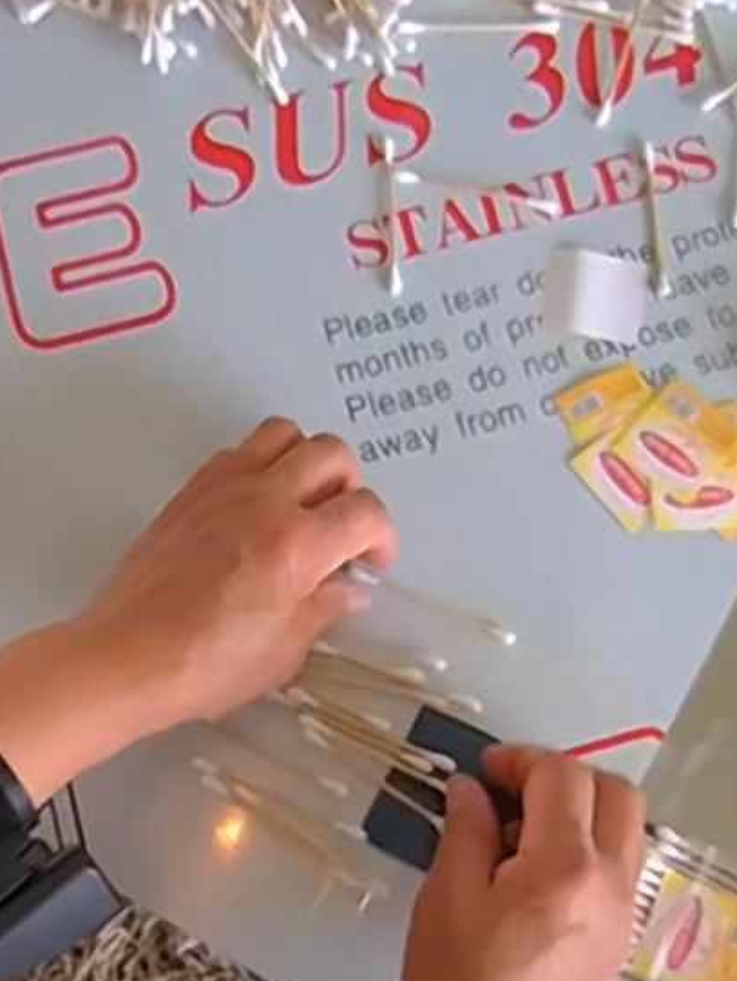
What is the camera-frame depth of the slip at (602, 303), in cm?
46.7
